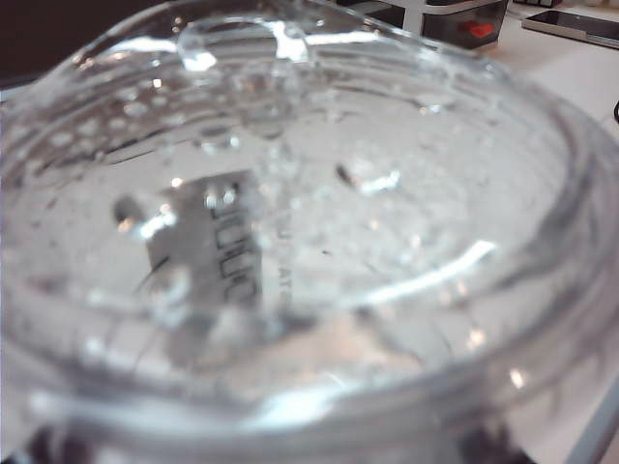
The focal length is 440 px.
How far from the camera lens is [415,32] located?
1.372ft

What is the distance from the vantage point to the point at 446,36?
0.42 metres

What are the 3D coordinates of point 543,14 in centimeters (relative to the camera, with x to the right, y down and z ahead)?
(28.7, -27.8, 56.1)

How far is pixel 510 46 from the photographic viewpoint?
49.2 cm

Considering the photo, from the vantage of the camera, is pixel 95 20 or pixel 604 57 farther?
pixel 604 57

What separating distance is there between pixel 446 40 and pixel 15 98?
1.252 ft

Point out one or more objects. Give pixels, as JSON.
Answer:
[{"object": "clear lidded cup", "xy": [309, 233]}]

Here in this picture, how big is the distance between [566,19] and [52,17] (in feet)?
1.84

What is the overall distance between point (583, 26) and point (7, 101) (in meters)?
0.61

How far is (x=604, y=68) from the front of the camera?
445 millimetres

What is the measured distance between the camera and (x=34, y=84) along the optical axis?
363 millimetres

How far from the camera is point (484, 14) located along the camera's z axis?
440mm

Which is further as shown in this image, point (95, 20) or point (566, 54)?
point (566, 54)

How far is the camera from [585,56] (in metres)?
0.47

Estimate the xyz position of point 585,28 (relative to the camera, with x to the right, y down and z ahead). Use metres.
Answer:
(0.316, -0.241, 0.518)

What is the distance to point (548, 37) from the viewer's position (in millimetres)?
521

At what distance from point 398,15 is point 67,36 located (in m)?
0.30
